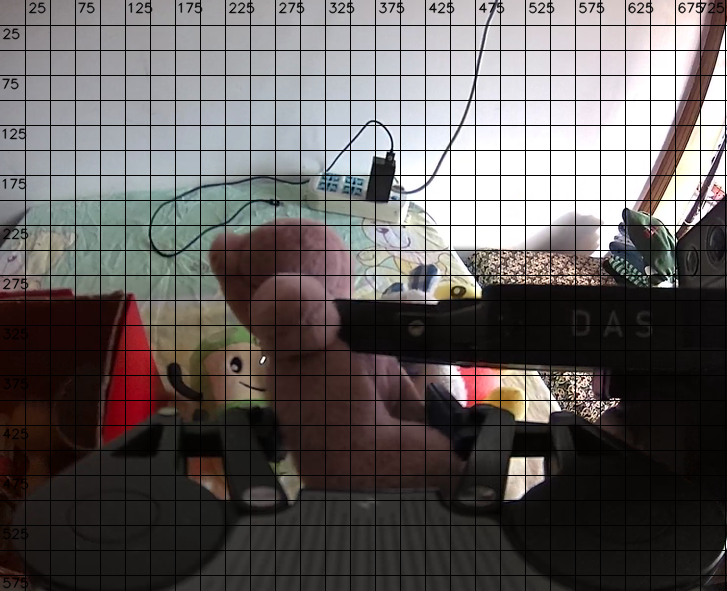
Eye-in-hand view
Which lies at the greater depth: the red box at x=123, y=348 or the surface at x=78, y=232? The surface at x=78, y=232.
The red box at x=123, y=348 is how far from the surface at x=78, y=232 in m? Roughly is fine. 0.42 m.
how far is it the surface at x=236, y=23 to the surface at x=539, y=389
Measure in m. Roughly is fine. 0.68 m.
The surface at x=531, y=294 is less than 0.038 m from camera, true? Nope.
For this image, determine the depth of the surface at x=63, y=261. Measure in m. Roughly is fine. 0.40 m.
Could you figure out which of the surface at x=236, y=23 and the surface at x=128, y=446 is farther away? The surface at x=236, y=23.
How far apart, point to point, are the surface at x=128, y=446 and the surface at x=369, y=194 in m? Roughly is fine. 0.54 m.
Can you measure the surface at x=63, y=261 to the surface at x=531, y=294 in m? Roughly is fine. 0.58 m.
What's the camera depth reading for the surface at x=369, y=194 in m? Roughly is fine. 0.57 m.
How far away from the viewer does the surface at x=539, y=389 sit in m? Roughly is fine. 0.41 m.
